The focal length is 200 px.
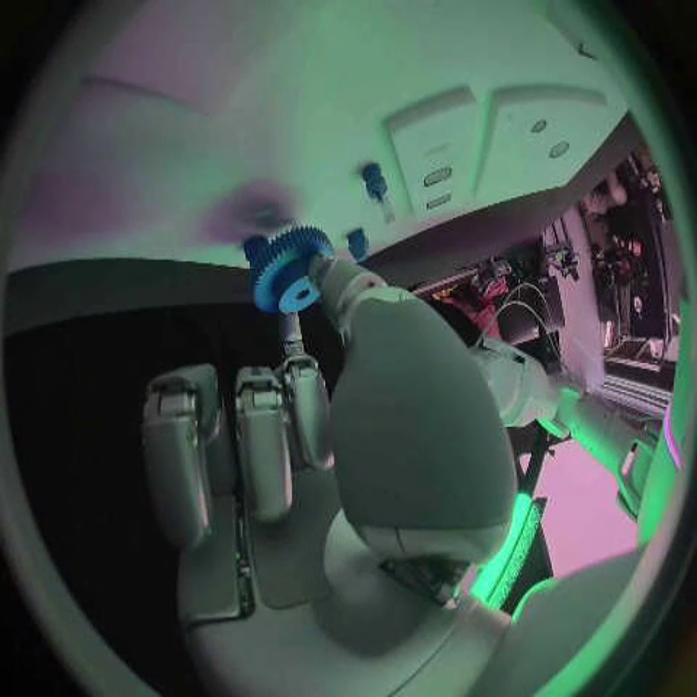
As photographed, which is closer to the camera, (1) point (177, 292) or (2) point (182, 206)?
(2) point (182, 206)

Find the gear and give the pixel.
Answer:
(283, 278)

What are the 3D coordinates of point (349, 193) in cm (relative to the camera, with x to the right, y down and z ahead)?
(0.5, -9.4, 13.2)

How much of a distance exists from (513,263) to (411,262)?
1.397 feet

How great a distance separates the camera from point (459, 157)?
0.321 feet

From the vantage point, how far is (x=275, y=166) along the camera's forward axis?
0.087 m

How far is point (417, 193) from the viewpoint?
0.446 feet

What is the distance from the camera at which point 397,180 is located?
4.97 inches

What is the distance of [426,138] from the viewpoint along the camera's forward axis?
3.25 inches

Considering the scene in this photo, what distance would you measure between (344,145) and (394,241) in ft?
0.548

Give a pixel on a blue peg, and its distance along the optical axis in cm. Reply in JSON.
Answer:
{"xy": [375, 180], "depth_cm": 11.2}

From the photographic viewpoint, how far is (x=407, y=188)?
0.130 metres

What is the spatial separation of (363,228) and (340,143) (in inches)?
4.23

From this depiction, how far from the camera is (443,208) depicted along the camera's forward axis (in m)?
0.167

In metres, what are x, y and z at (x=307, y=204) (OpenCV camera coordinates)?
(-0.026, -0.085, 0.129)

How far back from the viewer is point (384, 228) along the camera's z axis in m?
0.200

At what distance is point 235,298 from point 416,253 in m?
0.292

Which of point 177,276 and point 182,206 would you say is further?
point 177,276

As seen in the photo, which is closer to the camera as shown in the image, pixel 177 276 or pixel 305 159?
pixel 305 159
